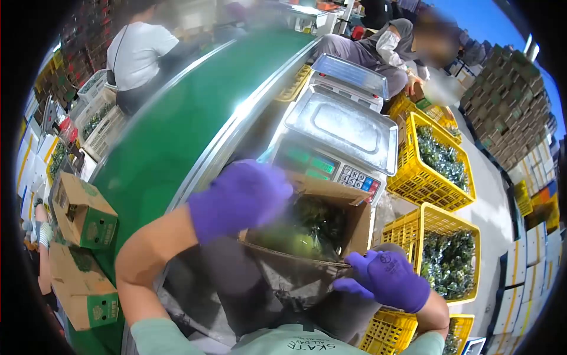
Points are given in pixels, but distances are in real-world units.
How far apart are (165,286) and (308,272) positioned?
64.7 centimetres

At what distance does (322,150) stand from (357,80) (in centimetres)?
44.4

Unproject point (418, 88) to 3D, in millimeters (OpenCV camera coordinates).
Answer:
(813, -614, 874)

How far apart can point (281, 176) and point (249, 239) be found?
145 mm

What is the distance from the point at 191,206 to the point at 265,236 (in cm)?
15.7

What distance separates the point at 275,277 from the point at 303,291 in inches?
5.50

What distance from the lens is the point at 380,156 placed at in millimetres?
463

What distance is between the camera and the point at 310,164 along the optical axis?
471mm

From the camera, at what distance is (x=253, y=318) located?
0.335 m

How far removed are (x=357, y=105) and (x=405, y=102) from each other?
673 mm

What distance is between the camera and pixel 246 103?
554 mm

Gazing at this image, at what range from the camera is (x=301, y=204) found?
14.20 inches

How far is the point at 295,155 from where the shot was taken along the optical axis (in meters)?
0.471

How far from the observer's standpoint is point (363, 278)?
0.709ft

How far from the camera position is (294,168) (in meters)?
0.482

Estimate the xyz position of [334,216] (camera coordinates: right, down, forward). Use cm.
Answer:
(8.6, 7.6, 37.8)

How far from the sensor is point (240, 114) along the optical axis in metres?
0.527

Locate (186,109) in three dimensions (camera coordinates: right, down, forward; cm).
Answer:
(-50.4, -33.4, 69.0)
